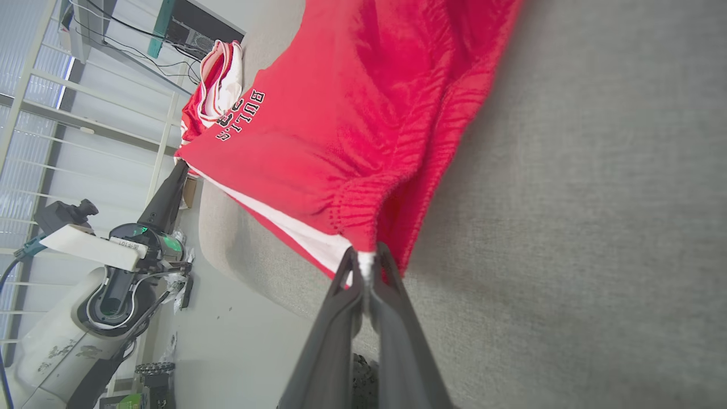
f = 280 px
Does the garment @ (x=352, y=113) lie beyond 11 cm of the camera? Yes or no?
yes
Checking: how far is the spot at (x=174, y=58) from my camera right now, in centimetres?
126 cm
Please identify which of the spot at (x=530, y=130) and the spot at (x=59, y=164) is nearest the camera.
the spot at (x=530, y=130)
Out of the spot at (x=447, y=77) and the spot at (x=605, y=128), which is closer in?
the spot at (x=605, y=128)
